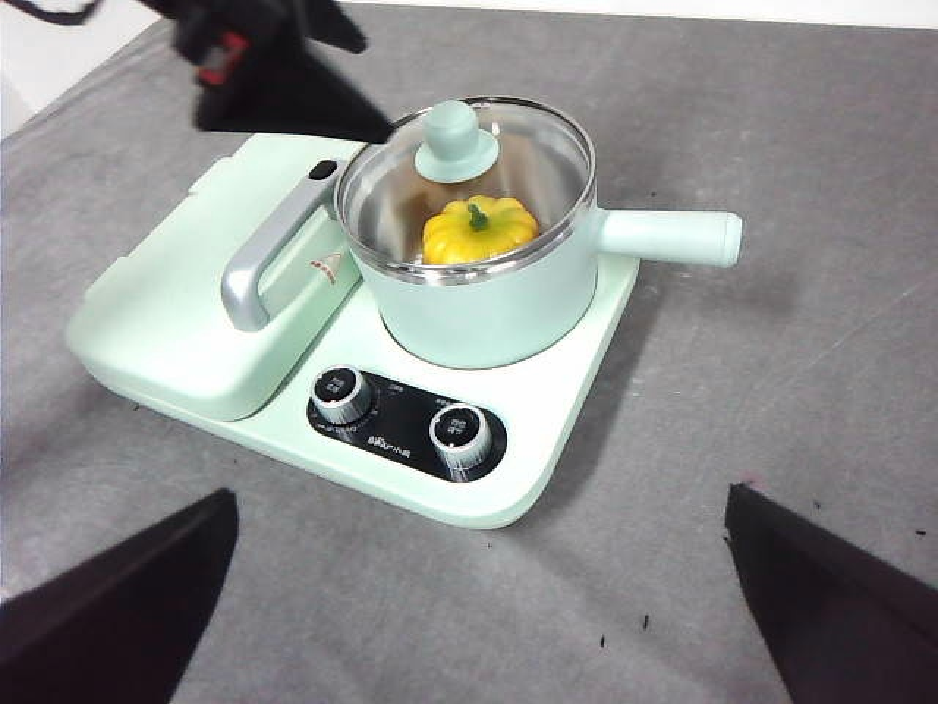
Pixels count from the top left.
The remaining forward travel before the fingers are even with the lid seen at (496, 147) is 29.1 centimeters.
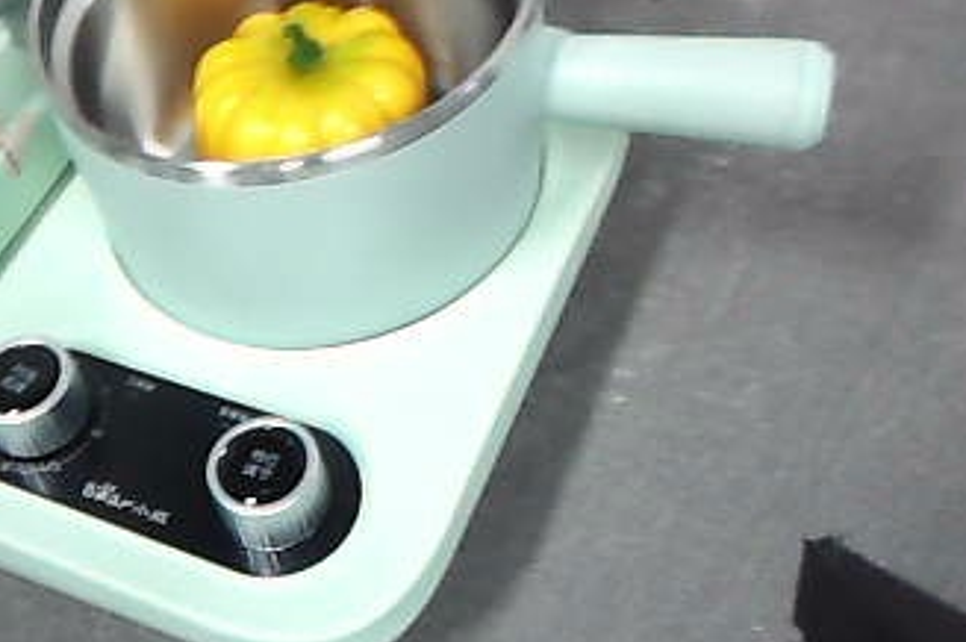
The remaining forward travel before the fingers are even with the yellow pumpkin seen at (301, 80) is 31.3 centimeters.
